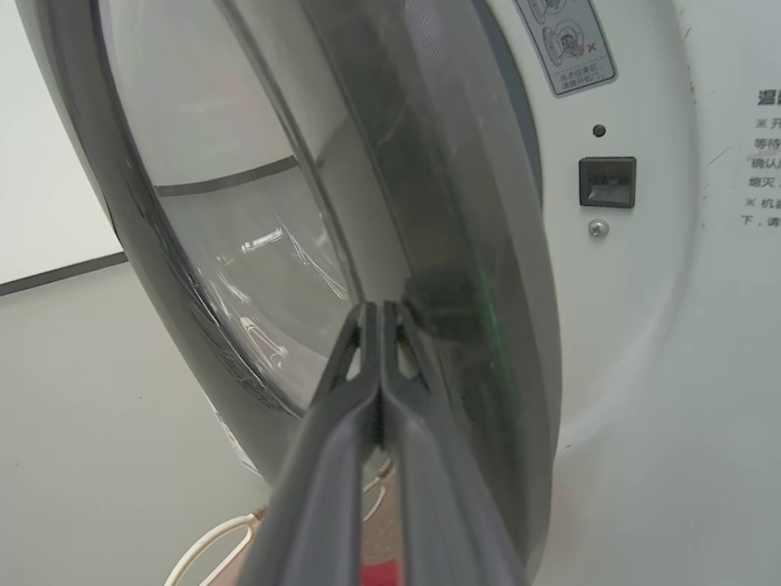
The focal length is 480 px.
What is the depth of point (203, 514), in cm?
67.9
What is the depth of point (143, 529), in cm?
67.7
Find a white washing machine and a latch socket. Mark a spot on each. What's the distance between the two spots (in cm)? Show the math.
White washing machine: pixel (765, 326), depth: about 17.6 cm
Latch socket: pixel (606, 180), depth: about 20.8 cm
Gap in the image plane: about 7.4 cm
Depth gap = 20.8 - 17.6 = 3.2 cm
Straight-line distance = sqrt(gap in the image plane^2 + depth gap^2) = sqrt(7.4^2 + 3.2^2) = 8.1 cm
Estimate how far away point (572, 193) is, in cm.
22.2
